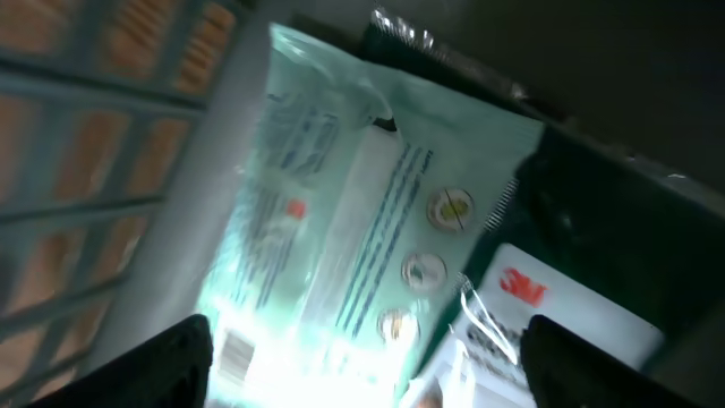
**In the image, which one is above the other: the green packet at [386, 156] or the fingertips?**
the green packet at [386, 156]

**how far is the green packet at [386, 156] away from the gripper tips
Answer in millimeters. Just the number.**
55

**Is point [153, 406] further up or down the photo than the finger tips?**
down

